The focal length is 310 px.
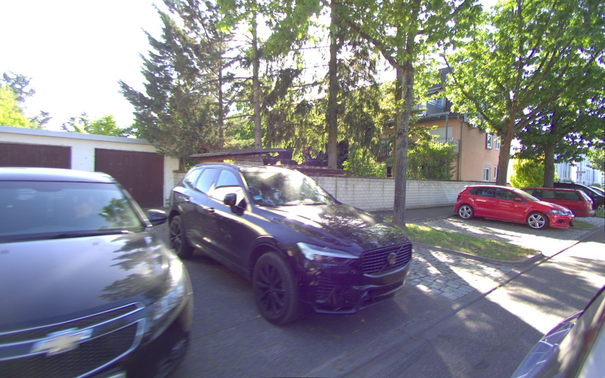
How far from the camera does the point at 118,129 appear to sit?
58.0 feet

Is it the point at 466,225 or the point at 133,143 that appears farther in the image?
the point at 133,143

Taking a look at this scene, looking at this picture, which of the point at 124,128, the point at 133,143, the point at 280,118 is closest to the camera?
the point at 133,143

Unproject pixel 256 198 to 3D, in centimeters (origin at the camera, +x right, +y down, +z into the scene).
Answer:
(-53, 16, 405)

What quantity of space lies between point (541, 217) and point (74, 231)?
13.5 m

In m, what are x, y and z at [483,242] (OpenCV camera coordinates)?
(4.32, 1.29, 7.32)

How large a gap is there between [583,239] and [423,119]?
771 inches

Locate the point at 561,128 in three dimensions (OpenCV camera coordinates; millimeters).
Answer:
(15942, -3326, 19000)

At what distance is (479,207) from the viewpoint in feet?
41.4

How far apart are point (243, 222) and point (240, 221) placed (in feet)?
0.20

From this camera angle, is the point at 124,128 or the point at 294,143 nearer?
the point at 294,143

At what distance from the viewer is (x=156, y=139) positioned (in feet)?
36.1

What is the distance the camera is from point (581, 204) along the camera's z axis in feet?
45.3

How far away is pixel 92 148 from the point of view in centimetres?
1110

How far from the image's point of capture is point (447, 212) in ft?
45.1

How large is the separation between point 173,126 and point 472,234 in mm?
10320

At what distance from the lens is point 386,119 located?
15.7 m

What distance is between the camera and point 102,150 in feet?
37.7

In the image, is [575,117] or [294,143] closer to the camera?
[294,143]

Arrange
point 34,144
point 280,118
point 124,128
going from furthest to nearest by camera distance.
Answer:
point 124,128 > point 280,118 > point 34,144

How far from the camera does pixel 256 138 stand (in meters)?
11.9

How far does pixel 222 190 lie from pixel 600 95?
24.8 m

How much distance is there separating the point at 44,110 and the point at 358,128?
69537mm
